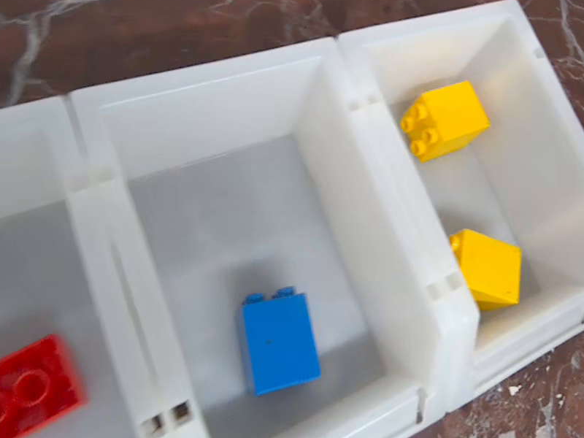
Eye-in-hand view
**Question:** Would the red lego at column 7, row 401 mostly fit inside a crop of the image's left half? Return JSON.
**Answer:** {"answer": "yes"}

**Question:** Which way, right or left, should the view swing so the shot moves off the red lego at column 7, row 401 and onto the blue lego at column 279, row 344? Return JSON.
**Answer:** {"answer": "right"}

